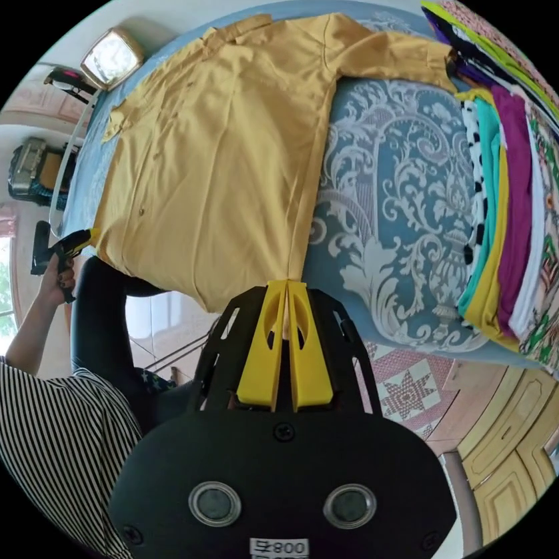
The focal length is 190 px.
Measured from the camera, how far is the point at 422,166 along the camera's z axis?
0.17 metres

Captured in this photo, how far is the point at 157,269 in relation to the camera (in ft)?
1.02

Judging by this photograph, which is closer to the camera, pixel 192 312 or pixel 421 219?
pixel 421 219

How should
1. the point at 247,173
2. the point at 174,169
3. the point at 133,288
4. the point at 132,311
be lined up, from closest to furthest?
the point at 247,173 < the point at 174,169 < the point at 133,288 < the point at 132,311

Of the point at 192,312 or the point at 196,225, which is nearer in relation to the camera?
the point at 196,225

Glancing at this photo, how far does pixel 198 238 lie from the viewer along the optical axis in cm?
26.7

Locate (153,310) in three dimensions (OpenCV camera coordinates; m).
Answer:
(-0.908, 0.215, 1.162)

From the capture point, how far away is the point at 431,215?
0.17m

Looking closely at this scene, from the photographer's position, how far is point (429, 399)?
63.7 cm

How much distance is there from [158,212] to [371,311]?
1.313 feet

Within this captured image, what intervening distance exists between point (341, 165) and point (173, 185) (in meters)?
0.29

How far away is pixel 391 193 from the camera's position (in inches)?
7.37

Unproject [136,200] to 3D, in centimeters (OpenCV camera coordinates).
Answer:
(-32.5, -18.2, 33.2)

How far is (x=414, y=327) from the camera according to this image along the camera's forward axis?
18.6 cm

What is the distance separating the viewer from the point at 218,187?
251mm

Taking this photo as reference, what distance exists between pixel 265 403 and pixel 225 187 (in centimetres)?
26.9

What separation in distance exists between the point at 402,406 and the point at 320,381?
1059mm

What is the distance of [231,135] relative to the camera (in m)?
0.24

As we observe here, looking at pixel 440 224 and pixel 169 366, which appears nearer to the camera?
pixel 440 224

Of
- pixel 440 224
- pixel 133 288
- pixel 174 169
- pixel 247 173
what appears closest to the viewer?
pixel 440 224

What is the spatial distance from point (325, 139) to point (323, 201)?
0.310ft

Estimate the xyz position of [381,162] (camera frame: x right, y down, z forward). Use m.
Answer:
(0.127, -0.148, 0.188)

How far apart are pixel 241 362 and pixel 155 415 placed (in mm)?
388
